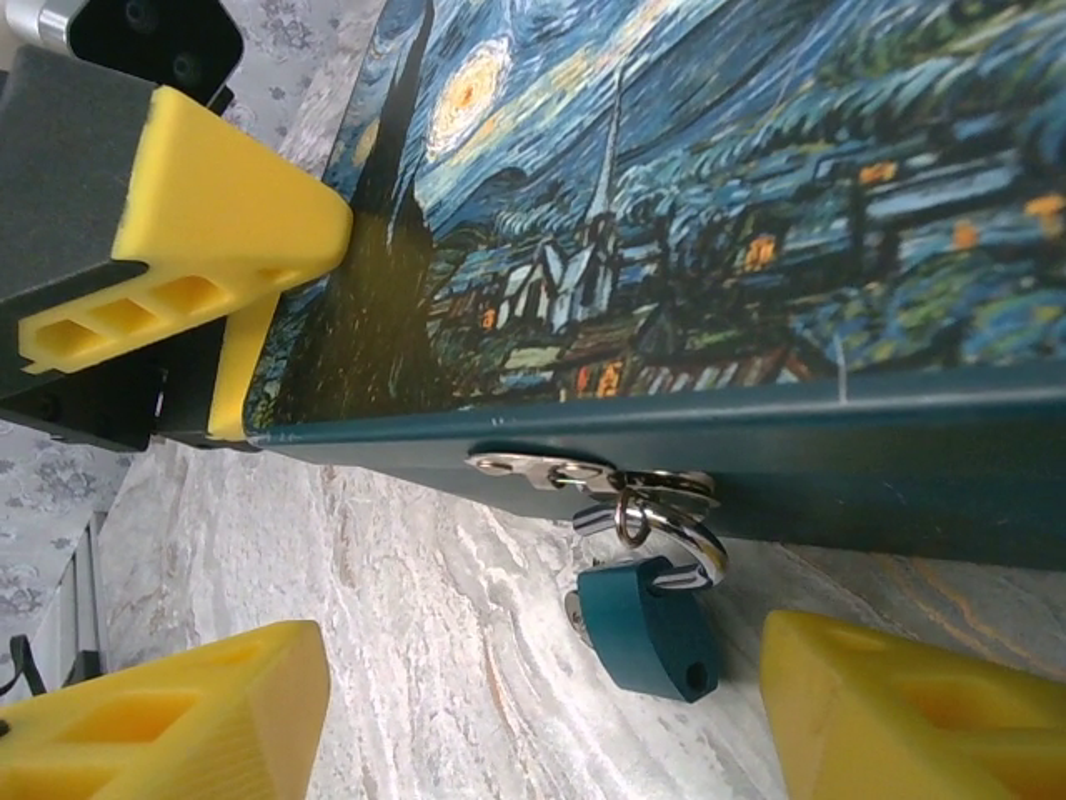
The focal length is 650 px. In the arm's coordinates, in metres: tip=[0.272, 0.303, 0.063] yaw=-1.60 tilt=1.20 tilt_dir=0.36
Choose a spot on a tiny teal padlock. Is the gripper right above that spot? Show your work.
Tiny teal padlock: at (650, 642)
Where the gripper would land: (647, 670)
Error right in the image ≈ 0.005 m
Error up in the image ≈ 0.003 m
Image right, in the arm's axes = (cos(yaw), sin(yaw)) = (cos(-1.60), sin(-1.60)) = (-0.029, -1.000)
Image up, in the arm's axes = (-sin(yaw), cos(yaw)) = (1.000, -0.029)
Move = error right × image right + error up × image up = 0.005 × (-0.029, -1.000) + 0.003 × (1.000, -0.029) = (0.003, -0.005) m
Goal = tip + move = (0.272, 0.303) + (0.003, -0.005) = (0.275, 0.298) m
Length of the move = √(0.003² + (-0.005)²) = 0.006 m
Lined up (within 0.02 m)? 0.006 < 0.02, so yes
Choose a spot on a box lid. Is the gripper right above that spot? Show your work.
Box lid: at (750, 200)
Where the gripper would land: (647, 670)
Error right in the image ≈ 0.055 m
Error up in the image ≈ 0.025 m
Image right, in the arm's axes = (cos(yaw), sin(yaw)) = (cos(-1.60), sin(-1.60)) = (-0.029, -1.000)
Image up, in the arm's axes = (-sin(yaw), cos(yaw)) = (1.000, -0.029)
Move = error right × image right + error up × image up = 0.055 × (-0.029, -1.000) + 0.025 × (1.000, -0.029) = (0.023, -0.056) m
Goal = tip + move = (0.272, 0.303) + (0.023, -0.056) = (0.295, 0.247) m
Length of the move = √(0.023² + (-0.056)²) = 0.061 m
Lined up (within 0.02 m)? 0.061 ≥ 0.02, so no
